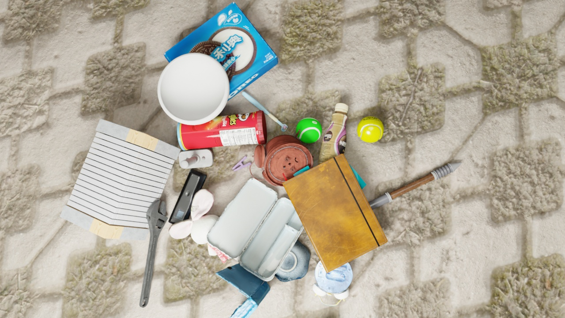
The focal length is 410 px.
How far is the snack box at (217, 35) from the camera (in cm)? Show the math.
Edges: (168, 62), (239, 8)
Real size across the line of sight ≈ 23.6 cm
Apparent size = √((239 - 168)² + (62 - 8)²) = 89 px
Depth = focal length × real size / apparent size = 410 × 23.6 / 89 = 108.7 cm
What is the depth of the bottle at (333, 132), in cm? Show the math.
Edges: (341, 102), (331, 158)
Real size across the line of sight ≈ 14.2 cm
Apparent size = √((341 - 331)² + (158 - 102)²) = 57 px
Depth = focal length × real size / apparent size = 410 × 14.2 / 57 = 102.1 cm
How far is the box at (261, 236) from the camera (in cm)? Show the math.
Edges: (288, 198), (242, 267)
Real size across the line of sight ≈ 19.9 cm
Apparent size = √((288 - 242)² + (267 - 198)²) = 83 px
Depth = focal length × real size / apparent size = 410 × 19.9 / 83 = 98.3 cm
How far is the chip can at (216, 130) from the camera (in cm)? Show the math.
Edges: (176, 133), (266, 126)
Real size across the line of sight ≈ 22.8 cm
Apparent size = √((266 - 176)² + (133 - 126)²) = 90 px
Depth = focal length × real size / apparent size = 410 × 22.8 / 90 = 103.9 cm
